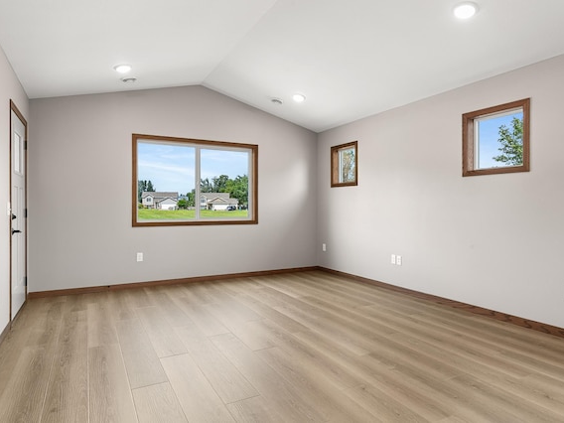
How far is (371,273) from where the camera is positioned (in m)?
5.35

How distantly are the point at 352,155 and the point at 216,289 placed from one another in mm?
2862

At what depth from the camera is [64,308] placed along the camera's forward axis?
13.5 ft

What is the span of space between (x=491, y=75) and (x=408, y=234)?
1974 millimetres

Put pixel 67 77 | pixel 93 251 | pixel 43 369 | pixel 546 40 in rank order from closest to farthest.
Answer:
pixel 43 369 → pixel 546 40 → pixel 67 77 → pixel 93 251

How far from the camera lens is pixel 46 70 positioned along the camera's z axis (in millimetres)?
3697

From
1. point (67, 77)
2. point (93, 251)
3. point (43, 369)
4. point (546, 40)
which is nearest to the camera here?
point (43, 369)

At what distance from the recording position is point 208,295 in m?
4.66

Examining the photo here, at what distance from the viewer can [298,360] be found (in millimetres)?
2662

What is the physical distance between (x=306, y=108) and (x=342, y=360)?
3862 millimetres

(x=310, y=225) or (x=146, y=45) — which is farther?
(x=310, y=225)

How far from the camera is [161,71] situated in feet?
14.7

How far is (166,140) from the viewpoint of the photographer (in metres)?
5.34

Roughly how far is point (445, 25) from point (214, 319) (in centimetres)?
330

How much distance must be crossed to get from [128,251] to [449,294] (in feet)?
13.1

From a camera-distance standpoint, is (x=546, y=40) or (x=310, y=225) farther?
(x=310, y=225)

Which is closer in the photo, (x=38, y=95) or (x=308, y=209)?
(x=38, y=95)

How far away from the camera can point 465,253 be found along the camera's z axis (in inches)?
160

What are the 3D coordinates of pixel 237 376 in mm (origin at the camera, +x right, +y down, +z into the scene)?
(-280, 1047, 2409)

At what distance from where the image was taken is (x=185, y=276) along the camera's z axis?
17.8ft

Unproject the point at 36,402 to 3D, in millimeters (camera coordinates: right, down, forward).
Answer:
(-1348, 1048, 2090)

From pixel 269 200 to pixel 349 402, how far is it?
4211 mm

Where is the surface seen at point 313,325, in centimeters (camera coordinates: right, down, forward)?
(29, 104, 349)
